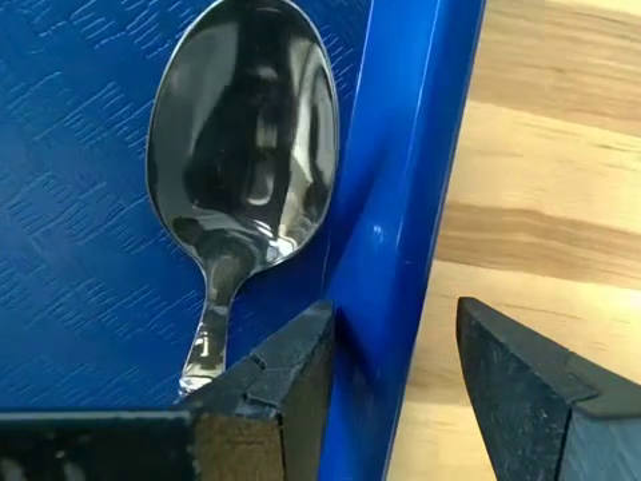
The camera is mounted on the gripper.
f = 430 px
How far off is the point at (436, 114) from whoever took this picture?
Roughly 8.2 cm.
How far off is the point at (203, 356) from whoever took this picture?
Roughly 11.8 cm.
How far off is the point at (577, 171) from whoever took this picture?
Roughly 11.9 cm.
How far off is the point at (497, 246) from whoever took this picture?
Roughly 12.2 cm.
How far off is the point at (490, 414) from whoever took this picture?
Roughly 8.2 cm.
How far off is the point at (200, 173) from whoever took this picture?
Roughly 10.9 cm.
